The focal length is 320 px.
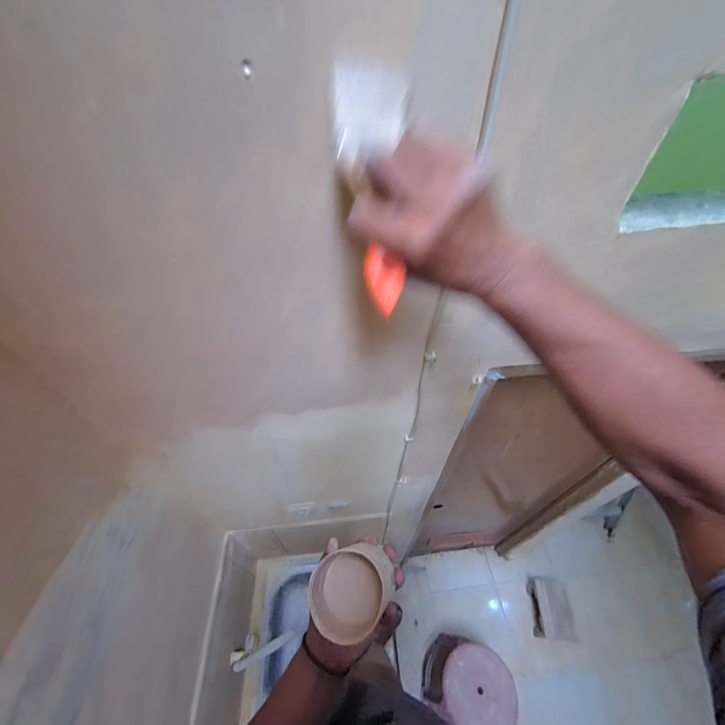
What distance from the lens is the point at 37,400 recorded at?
45.4 cm

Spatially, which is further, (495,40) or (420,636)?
(420,636)

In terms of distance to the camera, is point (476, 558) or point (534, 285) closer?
point (534, 285)

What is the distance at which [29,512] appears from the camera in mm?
440

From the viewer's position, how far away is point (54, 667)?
1.515 ft

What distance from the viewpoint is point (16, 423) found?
0.433 m

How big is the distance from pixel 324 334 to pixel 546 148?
1.085 ft

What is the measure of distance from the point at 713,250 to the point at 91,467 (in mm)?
1027

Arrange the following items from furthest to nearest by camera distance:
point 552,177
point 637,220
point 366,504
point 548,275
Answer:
point 366,504 → point 637,220 → point 552,177 → point 548,275

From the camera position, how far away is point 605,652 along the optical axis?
5.181 feet

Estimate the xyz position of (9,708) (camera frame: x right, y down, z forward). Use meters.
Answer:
(-0.443, 0.435, 0.399)

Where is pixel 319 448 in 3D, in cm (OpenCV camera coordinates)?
(-9.9, 20.0, 73.7)

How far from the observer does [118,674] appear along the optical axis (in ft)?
1.912

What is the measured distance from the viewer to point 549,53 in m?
0.267

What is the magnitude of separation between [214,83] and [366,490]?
91.1cm

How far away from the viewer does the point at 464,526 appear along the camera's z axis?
201.7 centimetres

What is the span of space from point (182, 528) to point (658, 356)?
984 millimetres

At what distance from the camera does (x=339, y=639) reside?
339mm

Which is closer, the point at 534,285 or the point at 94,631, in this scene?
the point at 534,285

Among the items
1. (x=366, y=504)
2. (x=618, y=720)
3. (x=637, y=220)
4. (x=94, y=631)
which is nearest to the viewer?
(x=637, y=220)

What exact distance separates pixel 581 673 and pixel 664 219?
87.62 inches

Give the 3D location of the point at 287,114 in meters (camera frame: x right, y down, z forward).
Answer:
(-0.065, -0.215, 0.276)

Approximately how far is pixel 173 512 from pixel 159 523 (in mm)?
46
